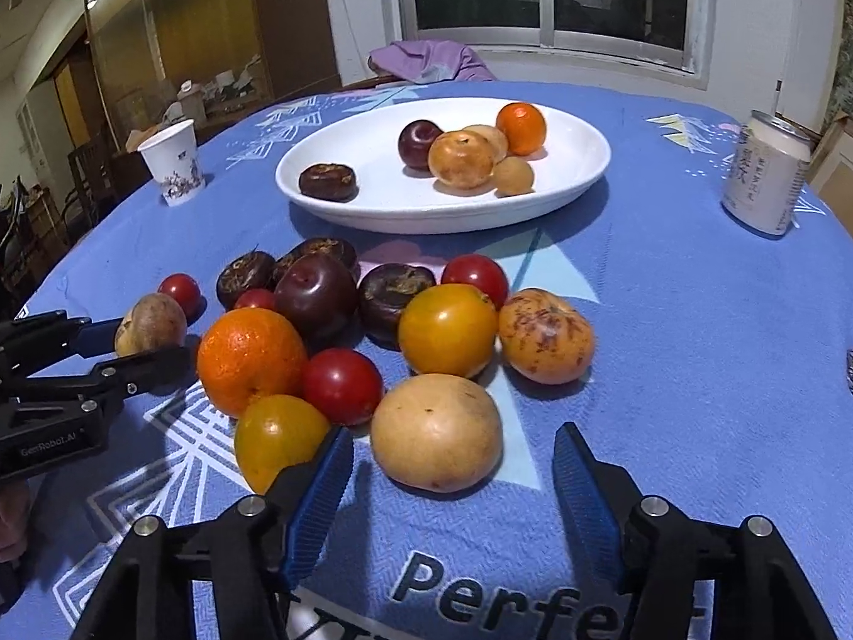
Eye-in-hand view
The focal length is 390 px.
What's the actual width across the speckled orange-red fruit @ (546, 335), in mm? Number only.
40
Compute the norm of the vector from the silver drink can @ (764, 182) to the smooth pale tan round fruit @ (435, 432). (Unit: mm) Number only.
287
